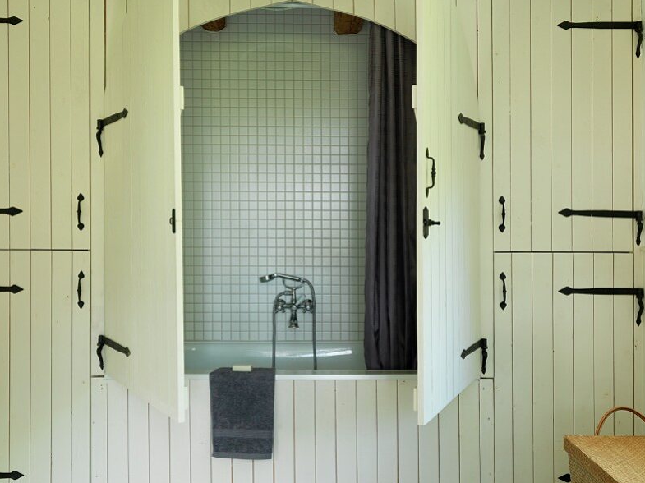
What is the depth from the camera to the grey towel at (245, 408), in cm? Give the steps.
Edges: (241, 369), (241, 459)
Actual size parallel to the image plane ≈ 36.3 cm
Size in the image = 459 - 369 = 90 px
Focal length ≈ 680 px
Distance from the camera = focal length · actual size / size in the image = 680 · 36.3 / 90 = 274.3 cm
